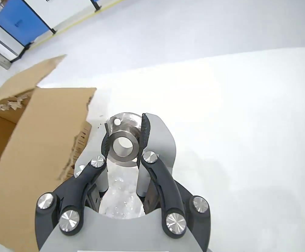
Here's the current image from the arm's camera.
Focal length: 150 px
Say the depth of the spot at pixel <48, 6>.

about 7.9 feet

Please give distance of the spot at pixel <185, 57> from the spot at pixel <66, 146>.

about 4.1 feet

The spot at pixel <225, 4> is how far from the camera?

about 4.4 feet

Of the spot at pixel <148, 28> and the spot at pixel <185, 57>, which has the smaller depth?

the spot at pixel <185, 57>

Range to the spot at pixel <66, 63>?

about 6.4 feet

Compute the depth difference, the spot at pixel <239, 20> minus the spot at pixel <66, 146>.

about 3.4 feet

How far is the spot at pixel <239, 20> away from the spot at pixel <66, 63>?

about 7.0 feet

